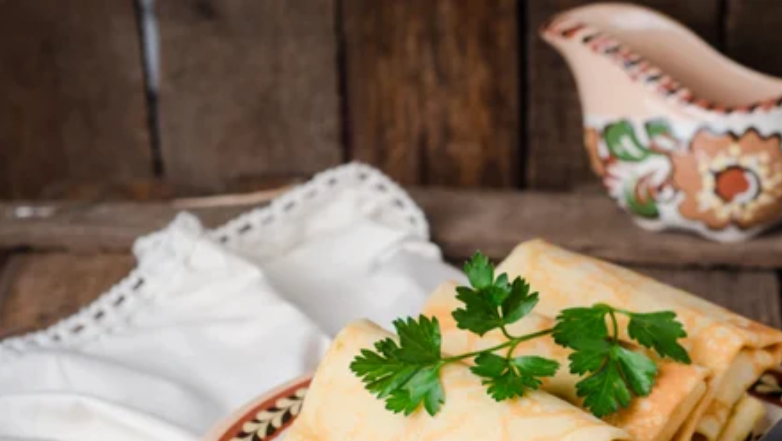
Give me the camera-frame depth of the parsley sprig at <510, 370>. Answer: 71.9cm, roughly.
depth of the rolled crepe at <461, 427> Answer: I'd say 71.0cm.
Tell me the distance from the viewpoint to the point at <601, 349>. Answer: 72.6cm.
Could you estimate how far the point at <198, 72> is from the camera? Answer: 110.4cm, roughly.
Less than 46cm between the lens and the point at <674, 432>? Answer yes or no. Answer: No
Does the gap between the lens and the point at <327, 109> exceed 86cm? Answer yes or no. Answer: Yes
